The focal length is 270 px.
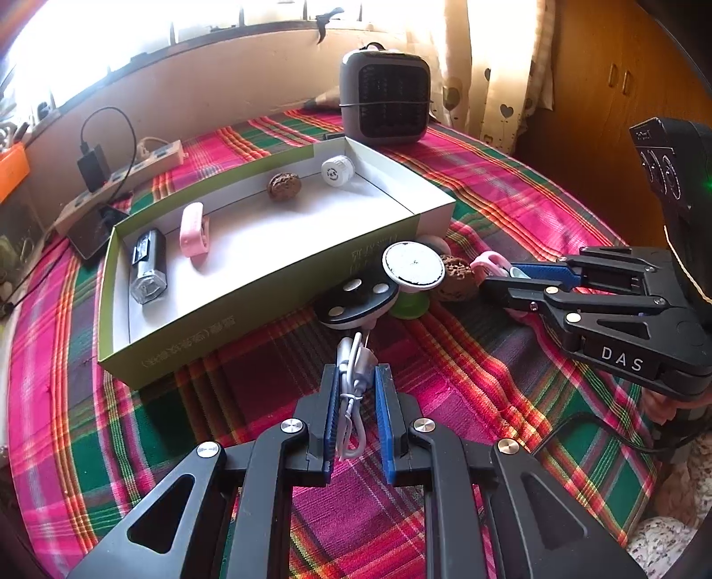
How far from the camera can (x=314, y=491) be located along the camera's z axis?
0.099 m

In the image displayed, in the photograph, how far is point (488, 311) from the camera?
160 millimetres

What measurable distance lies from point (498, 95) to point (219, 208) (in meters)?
0.887

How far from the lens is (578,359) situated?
0.285 ft

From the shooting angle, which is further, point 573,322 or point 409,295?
point 409,295

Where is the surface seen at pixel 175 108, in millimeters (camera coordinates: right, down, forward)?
(-345, -372, 340)

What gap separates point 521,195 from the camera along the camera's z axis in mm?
260

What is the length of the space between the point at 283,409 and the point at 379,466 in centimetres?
5.3

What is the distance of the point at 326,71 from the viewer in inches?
17.70

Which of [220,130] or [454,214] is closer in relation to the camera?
[454,214]

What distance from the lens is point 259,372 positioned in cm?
13.3

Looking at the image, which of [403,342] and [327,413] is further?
[403,342]

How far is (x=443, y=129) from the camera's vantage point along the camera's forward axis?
39.7cm

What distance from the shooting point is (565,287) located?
0.372 ft

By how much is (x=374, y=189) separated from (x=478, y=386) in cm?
18.8

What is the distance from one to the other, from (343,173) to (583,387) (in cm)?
25.0

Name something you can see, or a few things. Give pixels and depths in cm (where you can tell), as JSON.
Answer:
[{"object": "coiled white USB cable", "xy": [351, 401]}, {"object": "phone", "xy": [89, 232]}, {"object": "white round cap", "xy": [337, 170], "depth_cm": 22.2}, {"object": "walnut", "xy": [283, 186], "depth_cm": 20.6}, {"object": "pink clip", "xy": [194, 229], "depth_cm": 16.9}]

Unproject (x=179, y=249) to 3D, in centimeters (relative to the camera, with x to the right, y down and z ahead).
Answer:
(-14.4, -4.4, 18.8)
